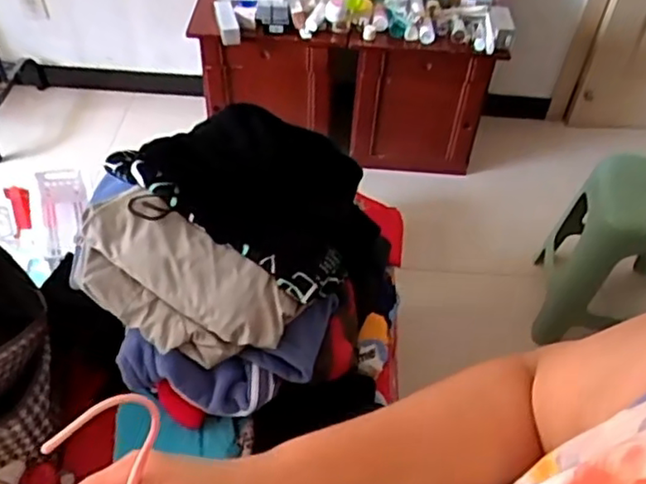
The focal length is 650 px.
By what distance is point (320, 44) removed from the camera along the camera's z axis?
1705mm

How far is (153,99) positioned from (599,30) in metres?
1.414

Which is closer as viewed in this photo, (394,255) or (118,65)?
(394,255)

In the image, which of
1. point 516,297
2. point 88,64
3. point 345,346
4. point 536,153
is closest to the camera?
point 345,346

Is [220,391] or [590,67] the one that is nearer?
[220,391]

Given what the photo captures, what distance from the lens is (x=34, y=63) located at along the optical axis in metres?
2.206

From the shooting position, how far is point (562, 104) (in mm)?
2015

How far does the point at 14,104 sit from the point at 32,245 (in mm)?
1091

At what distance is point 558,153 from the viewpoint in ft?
6.767

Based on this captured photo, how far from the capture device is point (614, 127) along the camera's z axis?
6.751 feet

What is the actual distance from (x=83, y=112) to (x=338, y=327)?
1.587 meters

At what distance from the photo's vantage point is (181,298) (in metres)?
0.882

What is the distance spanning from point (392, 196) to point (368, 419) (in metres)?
1.742

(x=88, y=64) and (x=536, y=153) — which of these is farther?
(x=88, y=64)

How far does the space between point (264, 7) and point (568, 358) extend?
1.484 meters

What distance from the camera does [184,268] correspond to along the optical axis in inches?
35.16

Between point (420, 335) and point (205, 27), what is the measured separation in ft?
3.333

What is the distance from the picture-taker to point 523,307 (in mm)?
1830

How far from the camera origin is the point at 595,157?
6.951 feet

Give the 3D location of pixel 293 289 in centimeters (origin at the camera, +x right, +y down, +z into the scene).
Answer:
(-4.1, 6.7, 90.6)

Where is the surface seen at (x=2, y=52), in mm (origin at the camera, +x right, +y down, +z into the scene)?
(-1069, -632, 2166)

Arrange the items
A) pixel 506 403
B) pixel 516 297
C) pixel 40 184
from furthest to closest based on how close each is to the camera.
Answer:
pixel 516 297 > pixel 40 184 > pixel 506 403

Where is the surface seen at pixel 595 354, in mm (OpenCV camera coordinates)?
(165, 68, 393)
